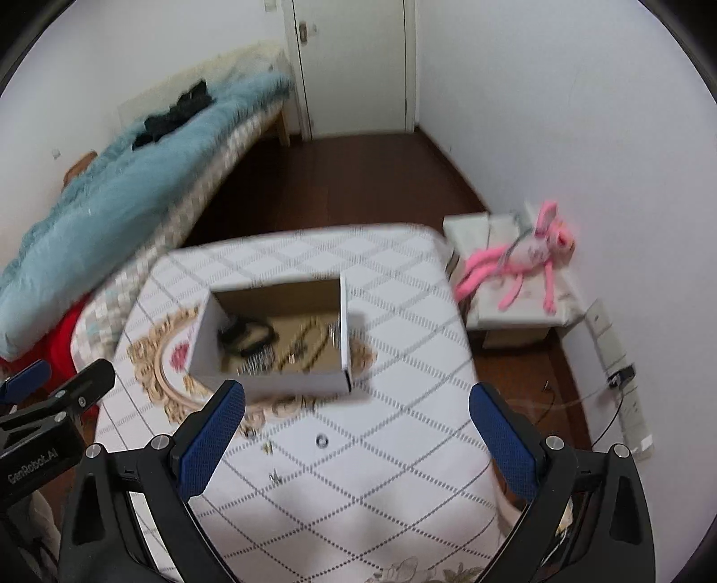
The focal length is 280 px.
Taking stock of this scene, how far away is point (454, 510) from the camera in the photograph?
213 millimetres

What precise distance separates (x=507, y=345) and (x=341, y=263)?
1.853ft

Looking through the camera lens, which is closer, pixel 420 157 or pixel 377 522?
pixel 377 522

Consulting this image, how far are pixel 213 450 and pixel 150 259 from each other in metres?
0.616

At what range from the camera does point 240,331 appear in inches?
13.68

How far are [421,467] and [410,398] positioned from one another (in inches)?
3.21

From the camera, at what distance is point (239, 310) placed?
1.153 feet

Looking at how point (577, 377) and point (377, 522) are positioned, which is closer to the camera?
point (377, 522)

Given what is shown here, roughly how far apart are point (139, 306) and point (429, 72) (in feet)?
6.584

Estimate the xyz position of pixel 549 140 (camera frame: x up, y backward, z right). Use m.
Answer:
(0.491, -0.563, 0.575)

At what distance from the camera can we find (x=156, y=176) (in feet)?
1.642

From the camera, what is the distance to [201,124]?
0.754 metres

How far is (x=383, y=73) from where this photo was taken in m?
1.519

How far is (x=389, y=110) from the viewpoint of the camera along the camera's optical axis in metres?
1.785

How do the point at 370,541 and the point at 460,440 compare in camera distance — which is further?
the point at 460,440

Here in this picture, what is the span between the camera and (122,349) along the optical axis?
0.347 m

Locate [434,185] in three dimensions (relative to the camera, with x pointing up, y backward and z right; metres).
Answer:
(0.657, -1.389, 0.428)

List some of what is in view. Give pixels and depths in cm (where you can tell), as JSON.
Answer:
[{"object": "small silver ring", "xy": [321, 441]}, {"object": "box", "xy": [269, 381], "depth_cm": 26.4}, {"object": "white diamond-patterned tabletop", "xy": [359, 493], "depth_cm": 23.4}]
